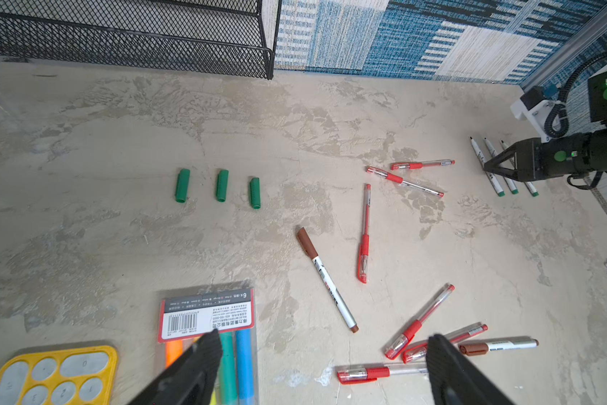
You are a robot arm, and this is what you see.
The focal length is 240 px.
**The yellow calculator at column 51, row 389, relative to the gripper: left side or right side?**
Left.

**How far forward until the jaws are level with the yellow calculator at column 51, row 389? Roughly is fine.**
About 6 cm.

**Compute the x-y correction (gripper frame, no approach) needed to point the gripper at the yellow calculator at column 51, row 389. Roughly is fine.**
24 cm to the left; 14 cm down.

